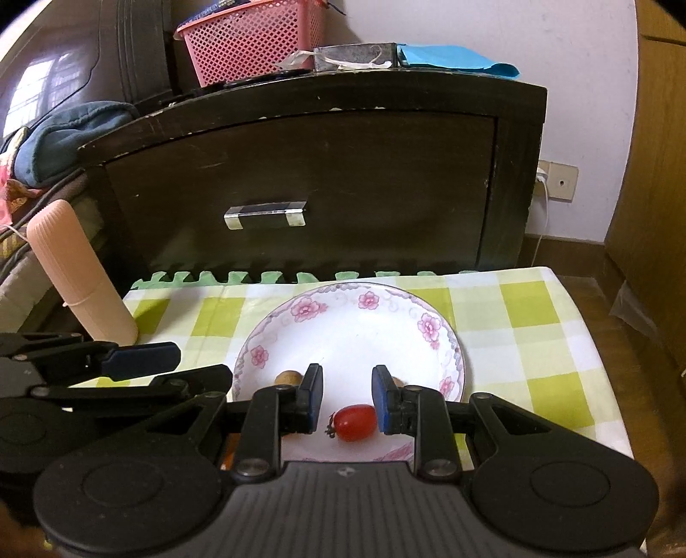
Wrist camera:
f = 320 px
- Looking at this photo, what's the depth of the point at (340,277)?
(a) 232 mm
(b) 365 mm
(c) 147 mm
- (b)
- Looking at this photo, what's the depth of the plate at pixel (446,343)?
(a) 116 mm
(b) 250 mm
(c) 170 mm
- (b)
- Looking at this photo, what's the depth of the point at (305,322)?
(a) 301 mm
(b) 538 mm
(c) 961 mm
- (a)
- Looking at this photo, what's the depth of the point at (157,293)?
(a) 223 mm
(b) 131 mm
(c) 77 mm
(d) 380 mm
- (d)
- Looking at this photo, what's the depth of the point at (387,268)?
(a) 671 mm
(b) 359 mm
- (b)
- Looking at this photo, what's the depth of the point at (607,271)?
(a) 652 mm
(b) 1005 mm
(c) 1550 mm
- (a)
